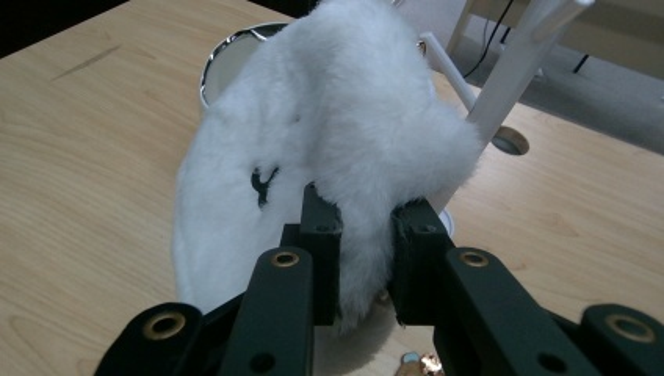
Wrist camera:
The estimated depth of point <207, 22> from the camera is 47.9cm.
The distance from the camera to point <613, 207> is 35.7cm.
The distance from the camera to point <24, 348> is 21.7cm.
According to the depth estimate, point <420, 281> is 8.0cm from the camera.
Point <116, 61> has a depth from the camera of 40.3cm.
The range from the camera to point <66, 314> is 23.2cm.
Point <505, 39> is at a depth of 196.6cm.
